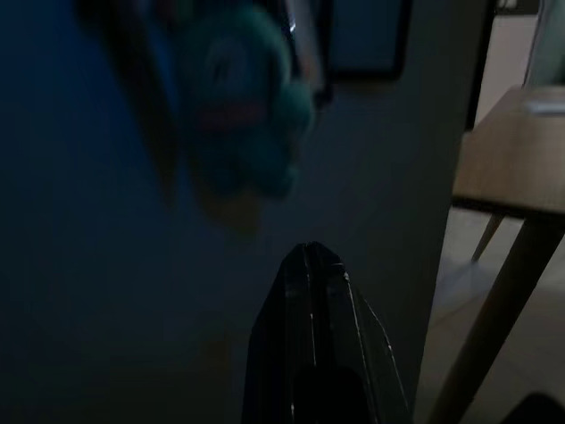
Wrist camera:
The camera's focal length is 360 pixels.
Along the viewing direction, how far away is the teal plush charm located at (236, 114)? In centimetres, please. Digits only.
17.4
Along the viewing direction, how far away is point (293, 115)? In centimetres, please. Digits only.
17.0
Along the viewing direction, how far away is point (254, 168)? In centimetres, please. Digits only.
18.1
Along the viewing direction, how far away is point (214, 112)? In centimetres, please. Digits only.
17.6
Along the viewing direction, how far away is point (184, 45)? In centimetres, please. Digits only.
17.2
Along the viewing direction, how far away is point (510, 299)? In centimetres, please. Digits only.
51.9
